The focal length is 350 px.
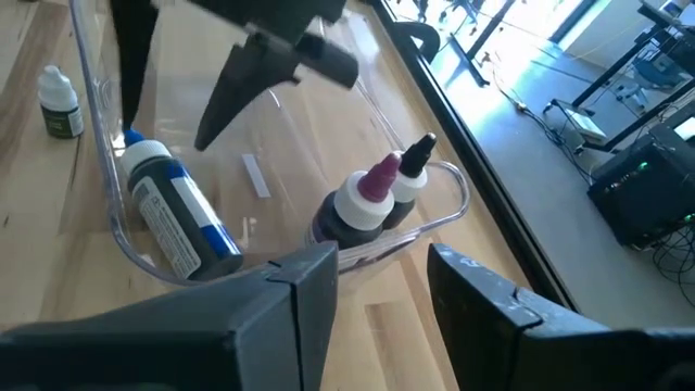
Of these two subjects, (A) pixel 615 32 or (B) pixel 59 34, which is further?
(A) pixel 615 32

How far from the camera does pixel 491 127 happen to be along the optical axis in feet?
8.133

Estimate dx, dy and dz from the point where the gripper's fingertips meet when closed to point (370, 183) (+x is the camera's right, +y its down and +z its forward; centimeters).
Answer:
(-0.3, -2.5, 5.6)

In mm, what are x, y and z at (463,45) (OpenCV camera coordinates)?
(996, -1382, 3205)

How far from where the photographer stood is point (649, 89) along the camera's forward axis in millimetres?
3725

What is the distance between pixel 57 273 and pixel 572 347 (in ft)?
0.754

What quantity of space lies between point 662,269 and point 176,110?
9.775 feet

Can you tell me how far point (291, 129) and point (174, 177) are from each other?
14.5 cm

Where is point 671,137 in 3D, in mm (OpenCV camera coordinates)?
(2104, -394, 2317)

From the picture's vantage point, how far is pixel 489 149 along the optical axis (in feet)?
7.428

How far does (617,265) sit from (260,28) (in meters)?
2.517

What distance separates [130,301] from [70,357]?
0.183 meters

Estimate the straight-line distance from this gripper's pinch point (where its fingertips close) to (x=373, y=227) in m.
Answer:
0.068

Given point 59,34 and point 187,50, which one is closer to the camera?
point 59,34

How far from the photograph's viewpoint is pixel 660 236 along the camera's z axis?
2217mm

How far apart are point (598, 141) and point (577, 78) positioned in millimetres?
1698

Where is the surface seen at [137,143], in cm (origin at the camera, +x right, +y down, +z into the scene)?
(-13.1, -3.2, 21.2)

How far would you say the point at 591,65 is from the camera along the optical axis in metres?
4.302

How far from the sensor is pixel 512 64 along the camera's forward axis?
344.1cm

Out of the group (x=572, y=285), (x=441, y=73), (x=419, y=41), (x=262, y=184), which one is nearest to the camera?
(x=262, y=184)

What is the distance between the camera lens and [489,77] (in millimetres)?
3036

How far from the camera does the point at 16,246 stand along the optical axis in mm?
183

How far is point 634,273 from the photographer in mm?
2098

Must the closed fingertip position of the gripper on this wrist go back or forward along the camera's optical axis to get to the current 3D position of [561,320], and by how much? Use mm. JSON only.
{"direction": "back", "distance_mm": 49}

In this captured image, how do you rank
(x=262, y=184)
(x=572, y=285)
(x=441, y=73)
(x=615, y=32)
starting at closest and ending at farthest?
1. (x=262, y=184)
2. (x=572, y=285)
3. (x=441, y=73)
4. (x=615, y=32)

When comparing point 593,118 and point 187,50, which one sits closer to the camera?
point 187,50

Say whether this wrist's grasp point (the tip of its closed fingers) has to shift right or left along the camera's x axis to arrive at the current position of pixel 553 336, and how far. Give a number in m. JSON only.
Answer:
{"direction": "right", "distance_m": 0.019}
